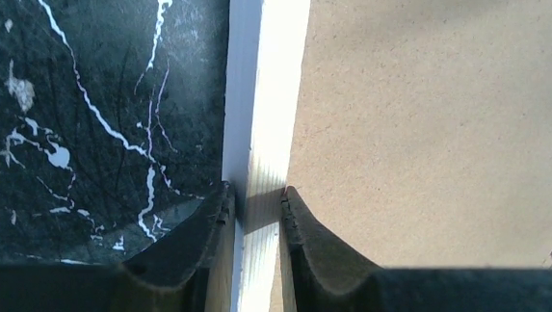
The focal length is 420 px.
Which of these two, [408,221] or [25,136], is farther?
[408,221]

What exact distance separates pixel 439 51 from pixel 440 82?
0.050ft

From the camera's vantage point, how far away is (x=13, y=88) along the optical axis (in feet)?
0.342

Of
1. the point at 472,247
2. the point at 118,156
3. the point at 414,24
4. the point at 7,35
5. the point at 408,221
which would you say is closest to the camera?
the point at 7,35

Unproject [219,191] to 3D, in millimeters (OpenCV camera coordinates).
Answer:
(-18, 11, 131)

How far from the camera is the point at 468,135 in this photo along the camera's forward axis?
0.211 m

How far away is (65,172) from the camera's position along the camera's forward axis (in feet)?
0.404

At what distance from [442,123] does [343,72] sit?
0.072 meters

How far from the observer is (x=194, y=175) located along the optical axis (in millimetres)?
148

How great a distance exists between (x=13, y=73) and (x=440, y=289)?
0.110m

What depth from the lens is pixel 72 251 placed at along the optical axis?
139mm

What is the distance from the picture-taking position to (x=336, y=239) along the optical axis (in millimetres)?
95

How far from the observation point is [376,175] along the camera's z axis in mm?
191

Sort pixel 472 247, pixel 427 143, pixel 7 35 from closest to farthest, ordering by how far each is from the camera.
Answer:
pixel 7 35 → pixel 427 143 → pixel 472 247

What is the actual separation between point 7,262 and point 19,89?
5.9 centimetres

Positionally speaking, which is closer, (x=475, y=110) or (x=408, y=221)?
(x=475, y=110)

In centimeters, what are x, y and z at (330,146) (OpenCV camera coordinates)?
(2.2, -0.4, 16.6)

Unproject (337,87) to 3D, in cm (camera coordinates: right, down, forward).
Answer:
(2.2, -2.5, 15.2)

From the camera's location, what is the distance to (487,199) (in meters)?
0.257

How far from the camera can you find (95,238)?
0.461ft

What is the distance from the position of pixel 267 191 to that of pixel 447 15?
0.320ft

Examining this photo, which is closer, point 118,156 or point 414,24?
point 118,156

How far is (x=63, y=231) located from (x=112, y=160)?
0.029 meters
